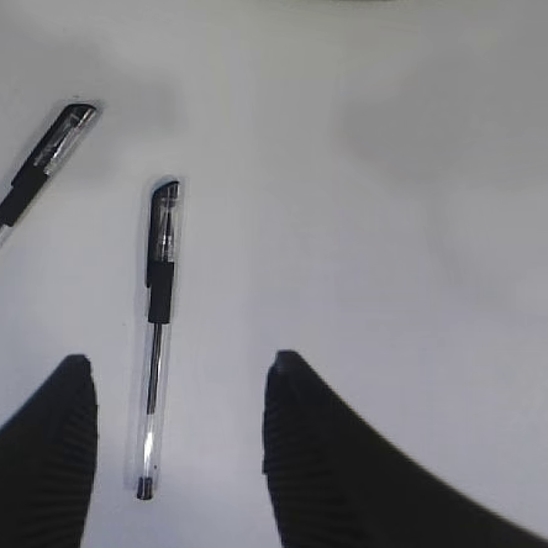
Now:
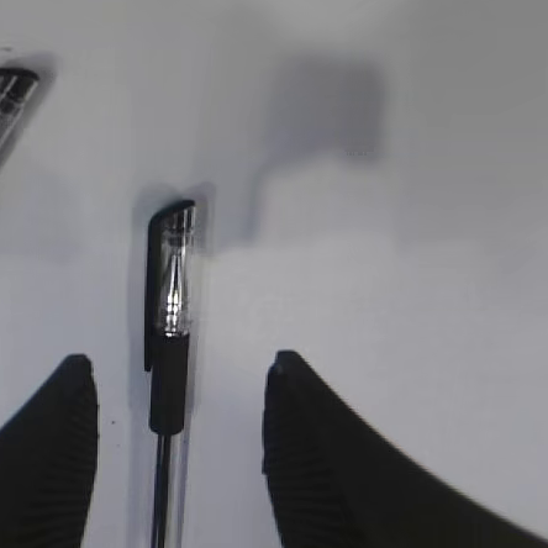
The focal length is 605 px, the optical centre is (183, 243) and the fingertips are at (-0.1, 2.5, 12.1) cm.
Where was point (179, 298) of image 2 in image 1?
[169, 238]
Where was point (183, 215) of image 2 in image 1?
[172, 189]
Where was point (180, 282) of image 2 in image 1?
[170, 230]
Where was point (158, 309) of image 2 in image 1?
[156, 246]
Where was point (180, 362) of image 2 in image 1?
[168, 279]
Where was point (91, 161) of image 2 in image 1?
[122, 157]
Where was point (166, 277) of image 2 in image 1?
[161, 227]
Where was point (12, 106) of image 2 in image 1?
[81, 126]
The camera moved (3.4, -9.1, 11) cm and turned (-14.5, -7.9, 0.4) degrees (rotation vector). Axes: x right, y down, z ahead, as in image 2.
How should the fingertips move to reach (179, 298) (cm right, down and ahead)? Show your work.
Match in image 1: (169, 238)
Lens distortion: small
With the camera's turn undone = (169, 238) rotated by (14.5, 7.9, -0.4) degrees = (254, 80)
Disparity in y = 80 − 298 = -218 px
Pixels from centre = 80 − 243 = -163 px
Depth = (focal length × move down − pixels from centre × move ahead) ÷ disparity = (605 × (-9.1) − (-163) × 11) ÷ (-218) = (-5505.5 − (-1793)) ÷ (-218) = -3712.5 ÷ (-218) = 17.0 cm
Right of the camera = (x − centre x) × depth ÷ focal length = (179 − 183) × 17.0 ÷ 605 = -0.1 cm
Down from the camera = (y − centre y) × depth ÷ focal length = (298 − 243) × 17.0 ÷ 605 = 1.5 cm
From the fingertips = (right, down, depth) − fingertips = (-0.1, 1.5, 17.0) − (-0.1, 2.5, 12.1) = (0.0, -1.0, 4.9) cm
Would closing now pinch that exact spot? no
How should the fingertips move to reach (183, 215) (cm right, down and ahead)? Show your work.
Match in image 1: (172, 189)
Lens distortion: small
With the camera's turn undone = (172, 189) rotated by (14.5, 7.9, -0.4) degrees = (257, 26)
Disparity in y = 26 − 215 = -189 px
Pixels from centre = 26 − 243 = -217 px
Depth = (focal length × move down − pixels from centre × move ahead) ÷ disparity = (605 × (-9.1) − (-217) × 11) ÷ (-189) = (-5505.5 − (-2387)) ÷ (-189) = -3118.5 ÷ (-189) = 16.5 cm
Right of the camera = (x − centre x) × depth ÷ focal length = (183 − 183) × 16.5 ÷ 605 = 0.0 cm
Down from the camera = (y − centre y) × depth ÷ focal length = (215 − 243) × 16.5 ÷ 605 = -0.8 cm
From the fingertips = (right, down, depth) − fingertips = (0.0, -0.8, 16.5) − (-0.1, 2.5, 12.1) = (0.1, -3.3, 4.4) cm
Would closing now pinch that exact spot? no
